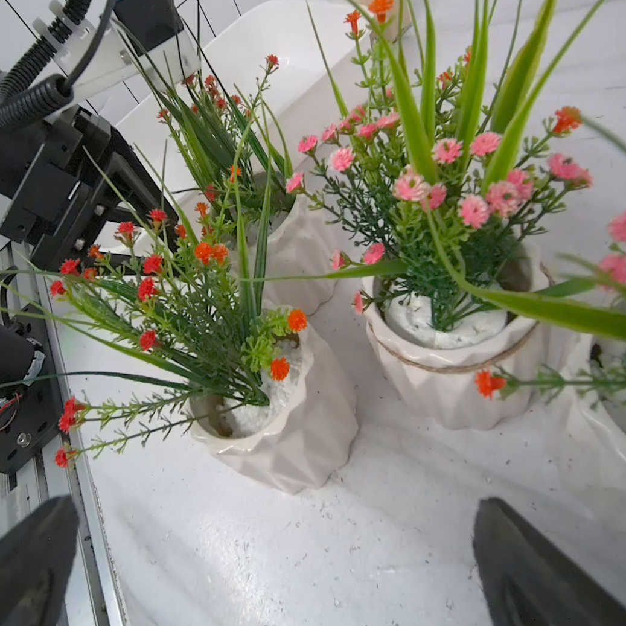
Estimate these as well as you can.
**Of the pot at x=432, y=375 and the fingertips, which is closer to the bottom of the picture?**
The fingertips

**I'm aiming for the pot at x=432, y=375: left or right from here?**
right

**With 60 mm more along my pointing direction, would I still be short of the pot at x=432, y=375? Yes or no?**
Yes

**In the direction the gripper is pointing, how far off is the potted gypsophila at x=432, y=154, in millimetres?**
95

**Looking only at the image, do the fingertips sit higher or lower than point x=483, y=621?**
Higher

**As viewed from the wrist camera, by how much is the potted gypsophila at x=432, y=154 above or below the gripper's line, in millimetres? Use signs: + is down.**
-62

